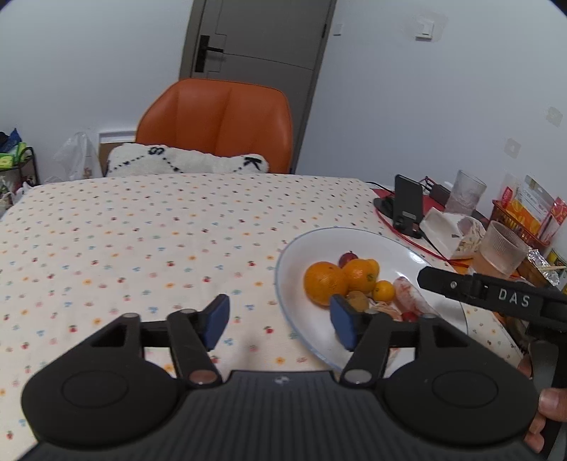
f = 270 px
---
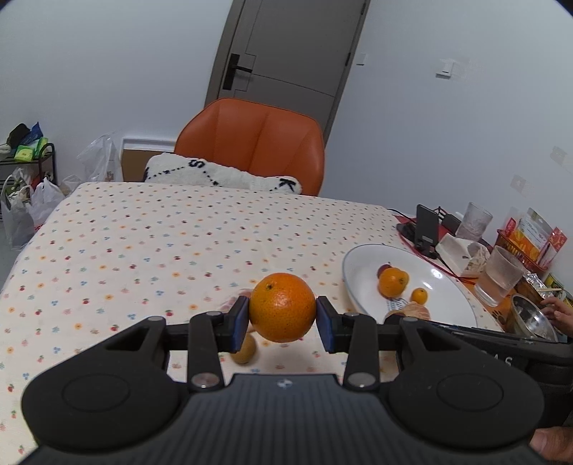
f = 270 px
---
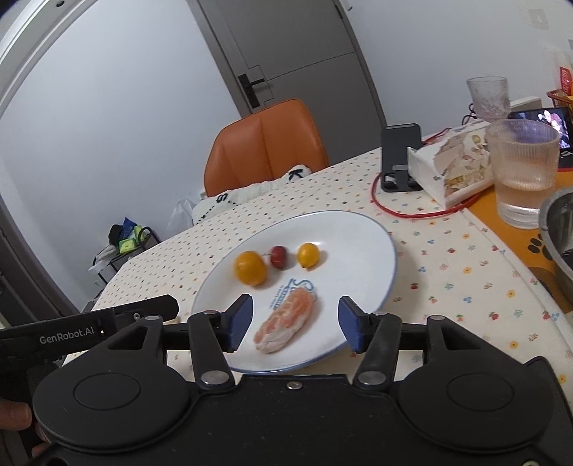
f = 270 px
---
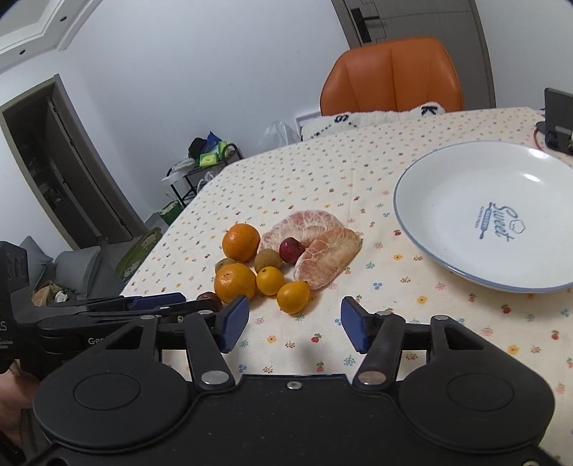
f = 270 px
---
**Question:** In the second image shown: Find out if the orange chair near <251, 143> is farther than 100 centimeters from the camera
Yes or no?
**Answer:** No

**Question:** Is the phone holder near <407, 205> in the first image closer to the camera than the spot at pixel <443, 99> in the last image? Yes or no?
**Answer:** Yes

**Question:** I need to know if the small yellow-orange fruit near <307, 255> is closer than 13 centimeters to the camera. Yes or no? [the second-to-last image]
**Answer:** No

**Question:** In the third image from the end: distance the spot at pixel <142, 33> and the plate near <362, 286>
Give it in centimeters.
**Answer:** 172.6

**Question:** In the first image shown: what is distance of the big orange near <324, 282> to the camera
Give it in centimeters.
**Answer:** 23.3

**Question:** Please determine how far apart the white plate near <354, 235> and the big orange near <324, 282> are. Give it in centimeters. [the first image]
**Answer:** 10.2

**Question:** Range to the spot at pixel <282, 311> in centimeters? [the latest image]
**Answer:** 21.5

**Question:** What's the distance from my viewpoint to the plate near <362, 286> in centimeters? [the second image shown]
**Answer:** 33.9

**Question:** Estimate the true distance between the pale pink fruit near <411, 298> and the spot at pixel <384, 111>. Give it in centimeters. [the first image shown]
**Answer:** 113.5

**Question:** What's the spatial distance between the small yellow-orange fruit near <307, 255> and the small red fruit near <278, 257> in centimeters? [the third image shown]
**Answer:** 3.7

